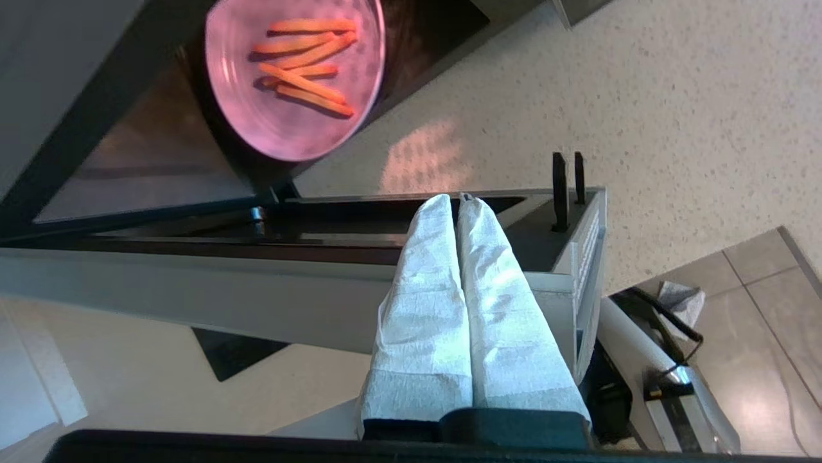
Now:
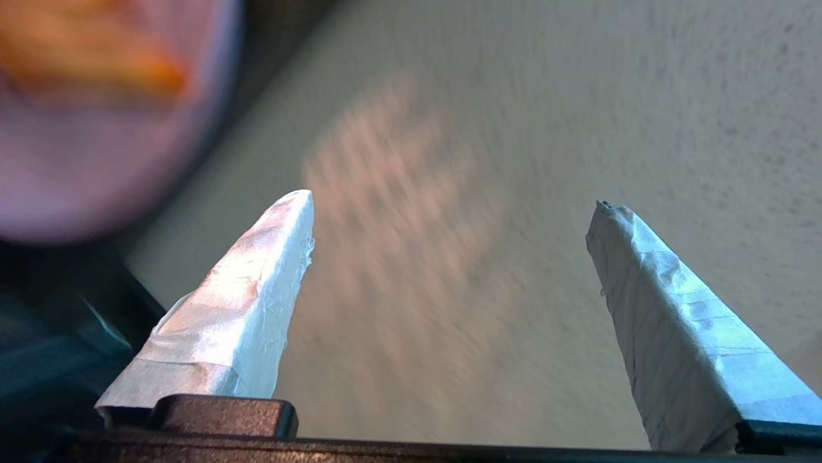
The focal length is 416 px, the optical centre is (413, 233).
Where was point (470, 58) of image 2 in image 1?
[480, 122]
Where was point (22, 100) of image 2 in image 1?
[277, 97]
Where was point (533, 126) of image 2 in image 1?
[501, 164]
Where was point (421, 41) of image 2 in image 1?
[460, 107]
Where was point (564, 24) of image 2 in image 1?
[528, 119]
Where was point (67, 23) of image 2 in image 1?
[306, 74]
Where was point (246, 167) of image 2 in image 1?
[362, 142]
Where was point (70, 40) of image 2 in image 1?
[306, 82]
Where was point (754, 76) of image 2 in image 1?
[606, 171]
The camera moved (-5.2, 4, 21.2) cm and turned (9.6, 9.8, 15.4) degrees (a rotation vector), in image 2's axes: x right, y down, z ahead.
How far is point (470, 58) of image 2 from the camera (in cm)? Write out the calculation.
In image 1: (480, 122)
Lens distortion: small
Corrected for the turn = (480, 122) rotated by (-9.6, -9.8, -15.4) degrees = (387, 190)
Shift in y = 190 - 58 = 132 px
Pixels from centre = 190 - 233 = -43 px
Depth = (focal length · move down - pixels from centre · move ahead) / shift = (416 · 4 - (-43) · 21.2) / 132 = (1664 - (-911.6)) / 132 = 2575.6 / 132 = 19.5 cm
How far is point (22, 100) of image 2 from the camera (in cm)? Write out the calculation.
In image 1: (277, 97)
Lens distortion: small
Corrected for the turn = (277, 97) rotated by (-9.6, -9.8, -15.4) degrees = (175, 214)
Shift in x = 175 - 22 = 153 px
Pixels from centre = 175 - 413 = -238 px
Depth = (focal length · move right - pixels from centre · move ahead) / shift = (416 · (-5.2) - (-238) · 21.2) / 153 = (-2163.2 - (-5045.6)) / 153 = 2882.4 / 153 = 18.8 cm
